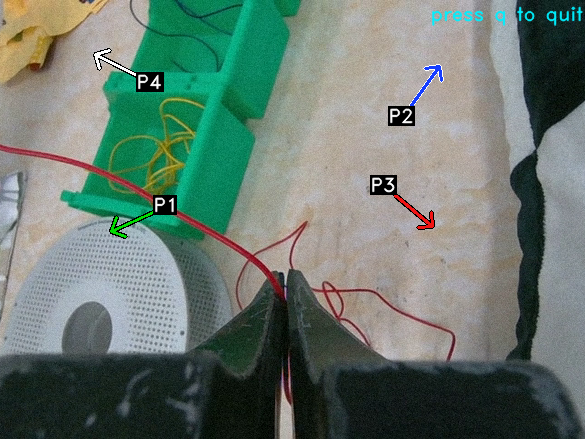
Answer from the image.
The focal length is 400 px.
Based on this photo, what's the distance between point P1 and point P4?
approximately 32.8 cm
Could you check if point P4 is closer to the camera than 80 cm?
yes
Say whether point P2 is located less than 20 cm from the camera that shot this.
no
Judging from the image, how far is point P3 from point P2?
approximately 14.3 cm
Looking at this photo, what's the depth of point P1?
approximately 33.6 cm
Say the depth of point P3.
approximately 30.0 cm
